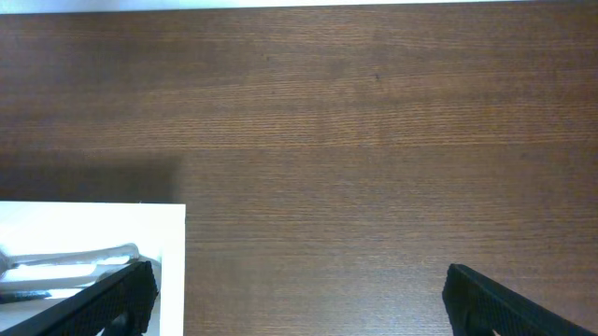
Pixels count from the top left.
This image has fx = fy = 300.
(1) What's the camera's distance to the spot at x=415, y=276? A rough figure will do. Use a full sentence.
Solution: Looking through the camera, the spot at x=415, y=276 is about 28 cm away.
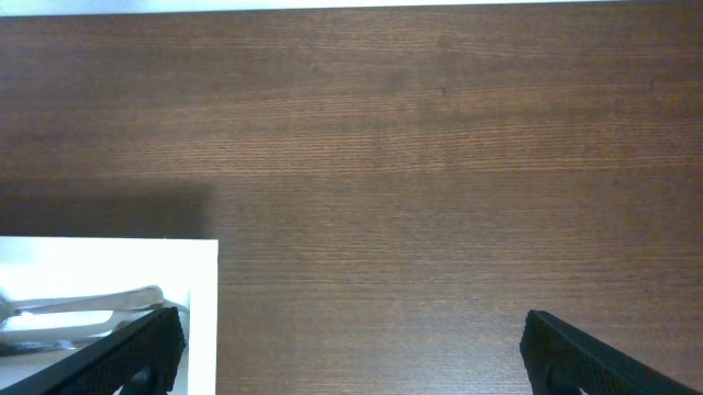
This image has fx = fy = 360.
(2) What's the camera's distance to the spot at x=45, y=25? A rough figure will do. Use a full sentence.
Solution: Looking through the camera, the spot at x=45, y=25 is about 32 cm away.
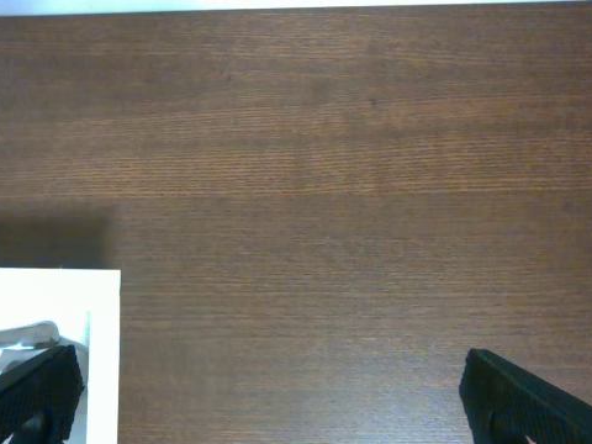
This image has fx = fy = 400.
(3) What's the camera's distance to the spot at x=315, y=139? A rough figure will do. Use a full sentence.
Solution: Looking through the camera, the spot at x=315, y=139 is about 31 cm away.
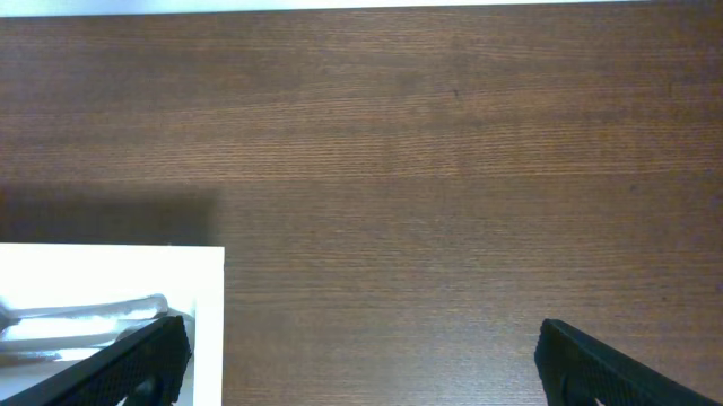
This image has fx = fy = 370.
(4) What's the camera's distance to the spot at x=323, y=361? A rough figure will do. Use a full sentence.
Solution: Looking through the camera, the spot at x=323, y=361 is about 28 cm away.
